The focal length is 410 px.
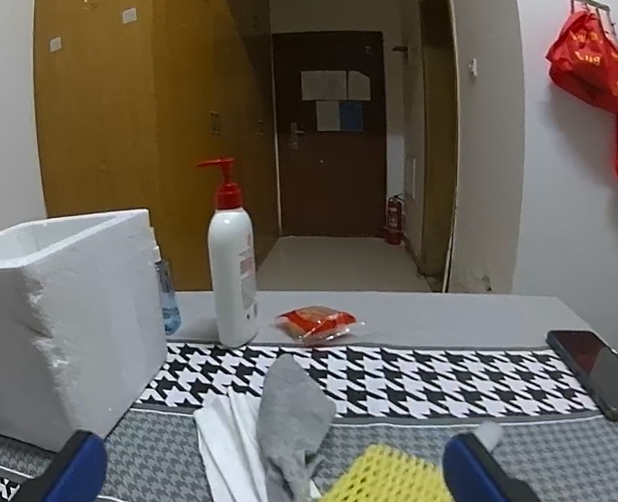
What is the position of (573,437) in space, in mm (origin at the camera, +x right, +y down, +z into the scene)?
(228, 143, 261)

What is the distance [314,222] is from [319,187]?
1.157 feet

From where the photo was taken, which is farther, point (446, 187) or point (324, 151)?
point (324, 151)

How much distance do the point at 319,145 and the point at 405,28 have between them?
4.599 feet

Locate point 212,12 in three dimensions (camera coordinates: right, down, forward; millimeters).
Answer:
(-481, -1331, 1902)

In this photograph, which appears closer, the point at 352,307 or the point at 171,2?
the point at 352,307

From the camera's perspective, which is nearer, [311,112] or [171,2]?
[171,2]

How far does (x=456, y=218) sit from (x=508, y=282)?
0.778 m

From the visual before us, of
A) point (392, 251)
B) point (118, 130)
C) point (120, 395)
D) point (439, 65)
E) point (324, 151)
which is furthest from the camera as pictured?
point (324, 151)

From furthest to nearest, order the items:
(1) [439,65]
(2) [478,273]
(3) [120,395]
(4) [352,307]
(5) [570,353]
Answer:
(1) [439,65], (2) [478,273], (4) [352,307], (5) [570,353], (3) [120,395]

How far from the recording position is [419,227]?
3006 millimetres

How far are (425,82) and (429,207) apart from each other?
0.890 m

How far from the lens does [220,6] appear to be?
80.25 inches

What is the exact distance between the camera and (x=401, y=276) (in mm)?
2913

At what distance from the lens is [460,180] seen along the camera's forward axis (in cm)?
193.9

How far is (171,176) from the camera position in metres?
1.527

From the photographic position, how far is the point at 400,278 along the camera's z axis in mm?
2880

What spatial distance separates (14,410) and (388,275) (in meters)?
2.801

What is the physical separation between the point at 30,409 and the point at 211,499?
0.156 meters

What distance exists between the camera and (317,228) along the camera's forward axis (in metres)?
4.016

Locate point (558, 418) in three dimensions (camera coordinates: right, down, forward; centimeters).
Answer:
(22.5, 13.6, 28.7)

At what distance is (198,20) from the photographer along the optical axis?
1710 mm

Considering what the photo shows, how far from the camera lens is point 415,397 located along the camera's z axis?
333 millimetres
